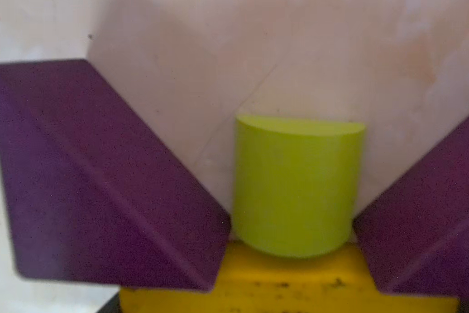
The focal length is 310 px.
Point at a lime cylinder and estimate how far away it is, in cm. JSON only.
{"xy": [295, 214], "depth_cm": 7.3}
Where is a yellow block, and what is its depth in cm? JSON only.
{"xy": [283, 312], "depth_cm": 7.8}
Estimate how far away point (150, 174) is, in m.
0.07
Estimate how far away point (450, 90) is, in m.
0.09
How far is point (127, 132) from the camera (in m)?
0.08
